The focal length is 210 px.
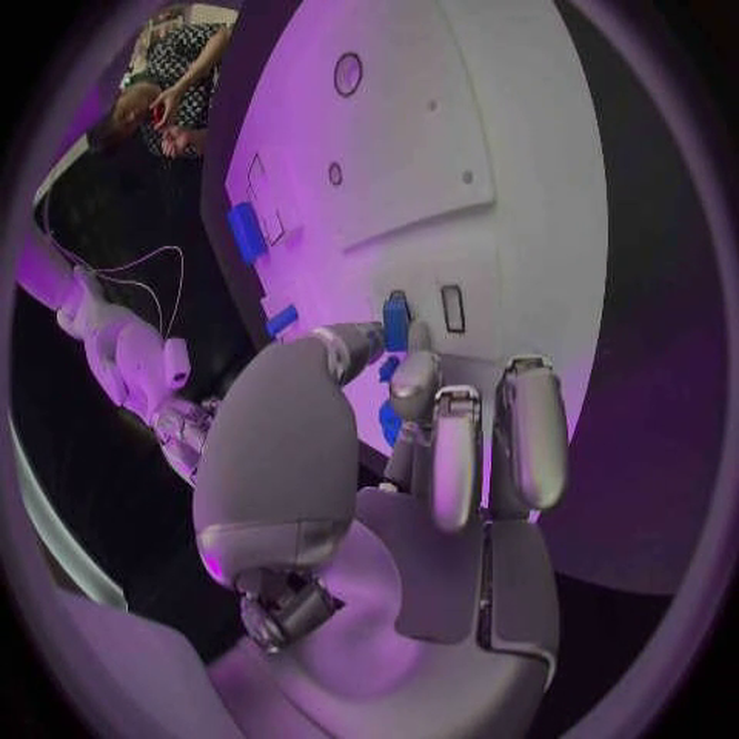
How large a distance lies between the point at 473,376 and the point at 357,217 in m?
0.11

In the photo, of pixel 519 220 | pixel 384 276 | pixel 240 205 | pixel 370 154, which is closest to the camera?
pixel 519 220

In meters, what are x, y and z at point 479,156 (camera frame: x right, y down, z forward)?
(0.045, -0.072, 0.063)

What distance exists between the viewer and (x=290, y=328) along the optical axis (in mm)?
273

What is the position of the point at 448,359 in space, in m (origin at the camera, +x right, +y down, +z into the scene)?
(0.051, -0.006, 0.132)

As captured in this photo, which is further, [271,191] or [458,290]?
[271,191]

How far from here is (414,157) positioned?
7.9cm

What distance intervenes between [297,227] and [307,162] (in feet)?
0.17

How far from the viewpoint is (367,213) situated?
0.11m

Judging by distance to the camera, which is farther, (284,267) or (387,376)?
(284,267)

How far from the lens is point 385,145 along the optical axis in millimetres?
84

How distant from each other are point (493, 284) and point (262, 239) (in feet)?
0.82

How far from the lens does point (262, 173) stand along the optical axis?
14.1cm

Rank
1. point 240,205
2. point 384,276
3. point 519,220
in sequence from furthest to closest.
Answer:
point 240,205 → point 384,276 → point 519,220

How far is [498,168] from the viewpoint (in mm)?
64

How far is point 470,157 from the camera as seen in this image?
0.07 m

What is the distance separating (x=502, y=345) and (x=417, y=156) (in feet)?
0.30

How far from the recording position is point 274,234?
0.552ft

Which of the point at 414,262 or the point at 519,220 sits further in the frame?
the point at 414,262

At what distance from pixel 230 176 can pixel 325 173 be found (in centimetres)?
24.5

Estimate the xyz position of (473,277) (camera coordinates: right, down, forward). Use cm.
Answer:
(5.1, -3.7, 9.4)

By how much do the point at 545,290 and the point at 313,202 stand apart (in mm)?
157

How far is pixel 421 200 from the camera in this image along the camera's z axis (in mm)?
89
